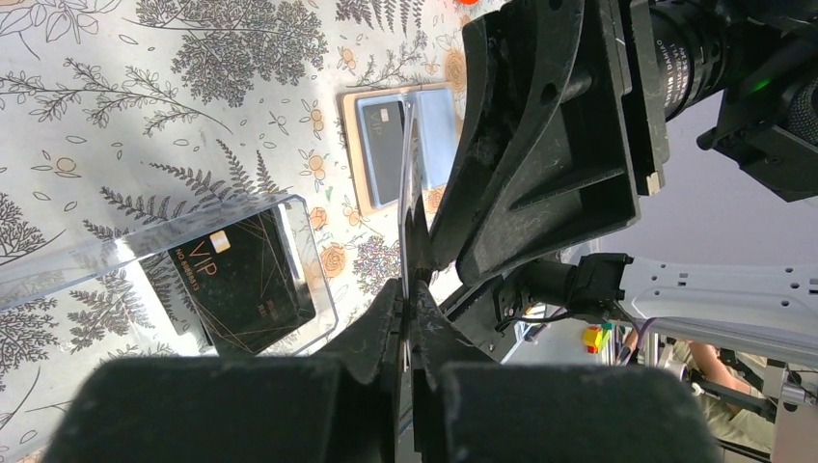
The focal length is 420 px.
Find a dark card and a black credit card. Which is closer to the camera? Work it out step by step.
Dark card: at (254, 308), depth ≈ 25.1 cm
Black credit card: at (382, 118), depth ≈ 36.8 cm
Compare the depths: 25.1 < 36.8
Answer: dark card
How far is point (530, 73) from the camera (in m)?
0.182
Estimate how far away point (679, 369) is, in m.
1.385
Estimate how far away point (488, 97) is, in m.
0.190
